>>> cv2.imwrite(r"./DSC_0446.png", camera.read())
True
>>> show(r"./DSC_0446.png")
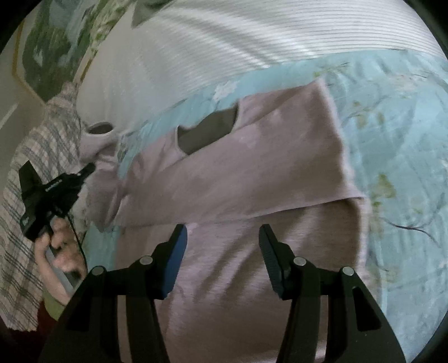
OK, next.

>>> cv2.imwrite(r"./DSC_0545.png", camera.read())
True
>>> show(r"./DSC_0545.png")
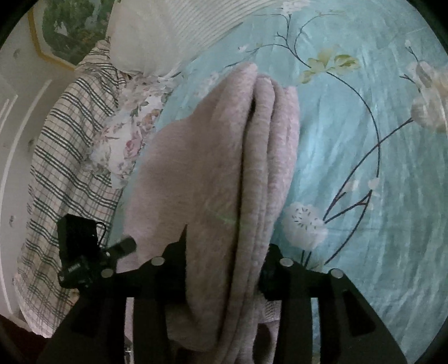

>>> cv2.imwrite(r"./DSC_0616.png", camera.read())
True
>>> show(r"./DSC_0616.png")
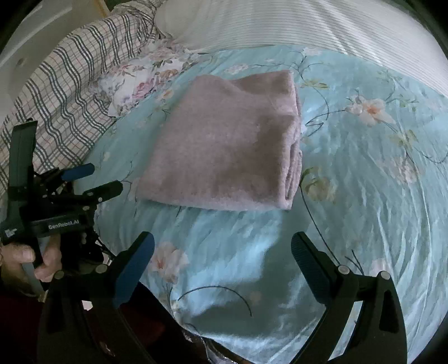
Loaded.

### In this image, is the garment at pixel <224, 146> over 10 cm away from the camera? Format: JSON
{"result": true}

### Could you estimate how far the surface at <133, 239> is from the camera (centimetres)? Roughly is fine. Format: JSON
{"result_cm": 22}

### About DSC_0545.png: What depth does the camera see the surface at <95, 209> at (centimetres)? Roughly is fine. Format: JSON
{"result_cm": 50}

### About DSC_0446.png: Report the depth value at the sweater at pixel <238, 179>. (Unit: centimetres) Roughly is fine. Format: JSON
{"result_cm": 25}

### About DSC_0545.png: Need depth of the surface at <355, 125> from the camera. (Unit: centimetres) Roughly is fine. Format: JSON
{"result_cm": 10}

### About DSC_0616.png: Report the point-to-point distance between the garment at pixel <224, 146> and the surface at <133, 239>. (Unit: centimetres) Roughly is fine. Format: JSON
{"result_cm": 19}

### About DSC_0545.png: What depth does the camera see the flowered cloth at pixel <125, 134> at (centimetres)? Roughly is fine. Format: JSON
{"result_cm": 52}

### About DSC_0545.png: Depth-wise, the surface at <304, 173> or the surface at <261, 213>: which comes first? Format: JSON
{"result": "surface at <261, 213>"}

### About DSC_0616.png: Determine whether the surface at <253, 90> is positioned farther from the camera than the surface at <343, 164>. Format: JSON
{"result": true}

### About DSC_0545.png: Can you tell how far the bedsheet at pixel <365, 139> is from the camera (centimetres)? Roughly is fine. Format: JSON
{"result_cm": 9}

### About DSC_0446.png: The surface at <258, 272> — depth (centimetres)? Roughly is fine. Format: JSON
{"result_cm": 17}

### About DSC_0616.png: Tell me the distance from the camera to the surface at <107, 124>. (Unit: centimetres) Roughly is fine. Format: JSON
{"result_cm": 52}

